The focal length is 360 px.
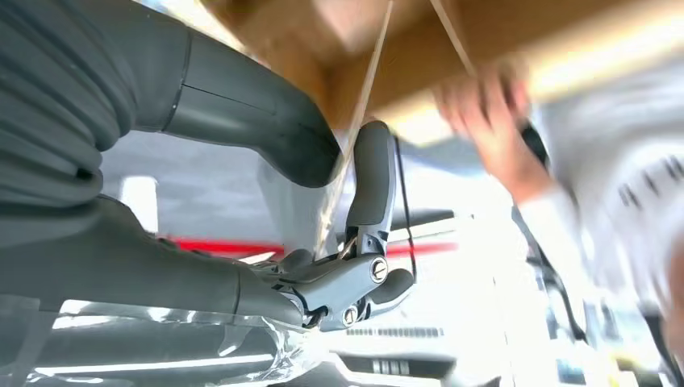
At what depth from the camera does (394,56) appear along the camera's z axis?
23.9 cm

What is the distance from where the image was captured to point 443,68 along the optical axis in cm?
21.4

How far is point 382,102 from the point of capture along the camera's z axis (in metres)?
0.241

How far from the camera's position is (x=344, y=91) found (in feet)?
0.863

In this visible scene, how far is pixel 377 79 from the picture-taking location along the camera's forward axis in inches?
9.73

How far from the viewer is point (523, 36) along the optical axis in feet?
0.627
